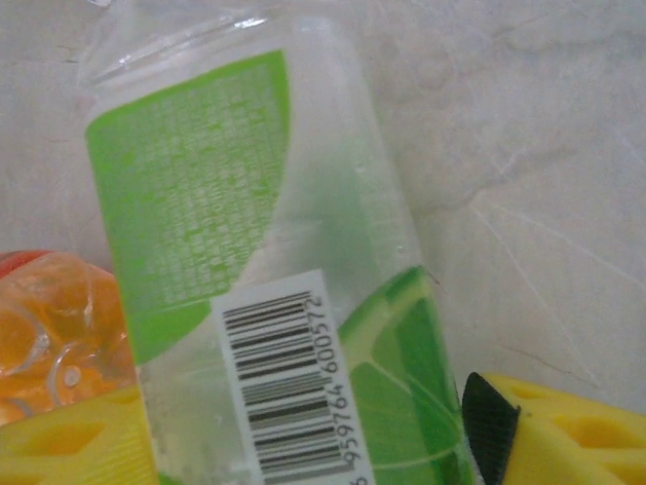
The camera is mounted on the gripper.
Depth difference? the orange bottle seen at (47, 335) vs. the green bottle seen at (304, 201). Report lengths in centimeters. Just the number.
2.9
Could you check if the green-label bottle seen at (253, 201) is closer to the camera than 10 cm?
yes
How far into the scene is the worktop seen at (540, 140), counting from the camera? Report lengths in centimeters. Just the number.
10.4
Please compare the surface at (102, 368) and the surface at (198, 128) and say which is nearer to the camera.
surface at (198, 128)
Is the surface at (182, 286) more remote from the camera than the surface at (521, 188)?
no
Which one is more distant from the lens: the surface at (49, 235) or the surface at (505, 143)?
surface at (49, 235)
